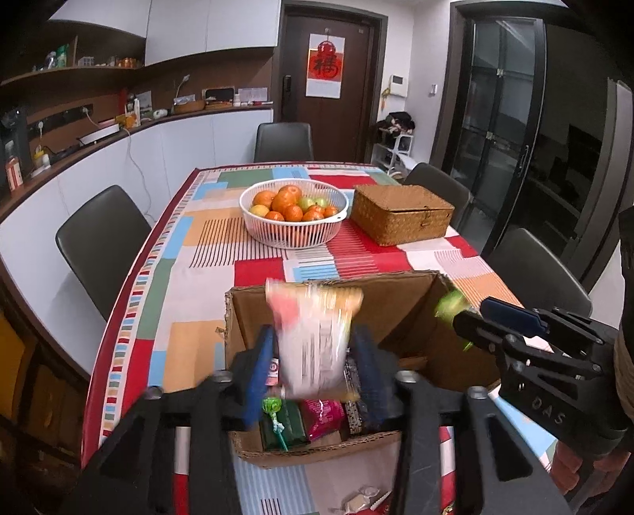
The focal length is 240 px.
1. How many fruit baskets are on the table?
One
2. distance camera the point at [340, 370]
9.9 cm.
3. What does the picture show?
A gripper holds a blurry packet over an open cardboard box on a dining table with a colourful patchwork tablecloth.
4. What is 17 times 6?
102
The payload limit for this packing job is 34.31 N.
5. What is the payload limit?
34.31 N
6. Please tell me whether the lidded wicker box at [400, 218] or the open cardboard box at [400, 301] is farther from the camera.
The lidded wicker box.
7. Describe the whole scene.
A dining table with a patchwork cloth stands in a room with dark chairs, white cabinets and a brown door. On it are a white basket of fruit, a lidded wicker box and an open cardboard box with colourful packets inside. Black gripper arms reach in from the front, with a packet between the jaws of one.
